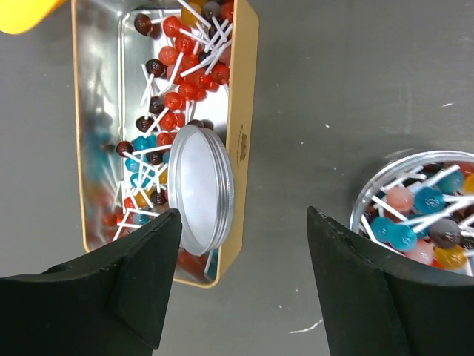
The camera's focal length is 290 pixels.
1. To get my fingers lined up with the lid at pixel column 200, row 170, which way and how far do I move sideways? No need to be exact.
left: 0.03 meters
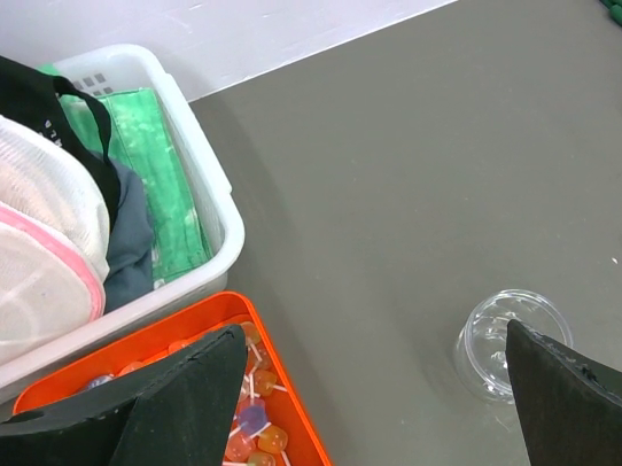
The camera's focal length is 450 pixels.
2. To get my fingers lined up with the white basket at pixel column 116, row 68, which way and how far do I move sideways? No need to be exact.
left: 0.24 meters
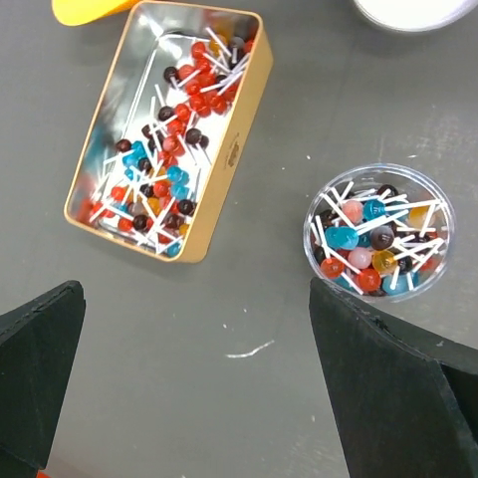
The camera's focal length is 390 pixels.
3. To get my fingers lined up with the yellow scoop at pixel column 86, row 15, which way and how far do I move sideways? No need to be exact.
left: 0.10 meters
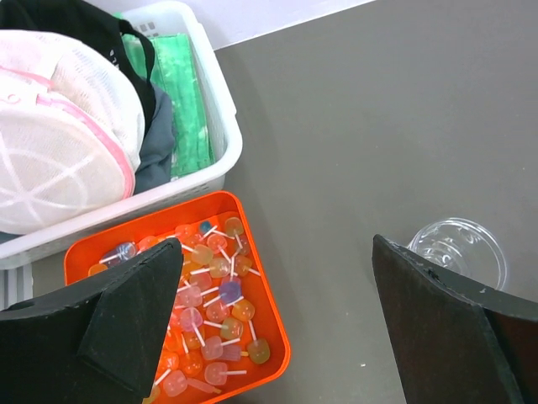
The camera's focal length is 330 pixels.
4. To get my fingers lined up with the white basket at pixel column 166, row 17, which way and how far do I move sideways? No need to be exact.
left: 0.14 meters
